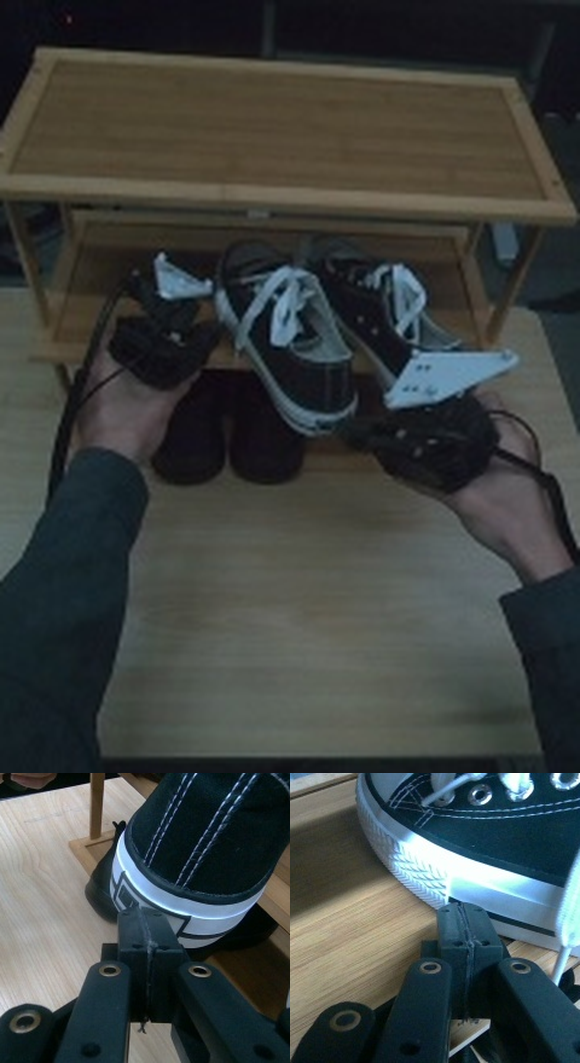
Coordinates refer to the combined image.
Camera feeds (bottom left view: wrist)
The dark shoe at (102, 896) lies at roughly 0.322 meters from the camera.
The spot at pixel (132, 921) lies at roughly 0.108 meters from the camera.
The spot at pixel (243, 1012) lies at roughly 0.061 meters from the camera.
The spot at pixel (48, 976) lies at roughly 0.298 meters from the camera.
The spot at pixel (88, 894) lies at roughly 0.337 meters from the camera.
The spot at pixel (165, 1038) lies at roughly 0.288 meters from the camera.
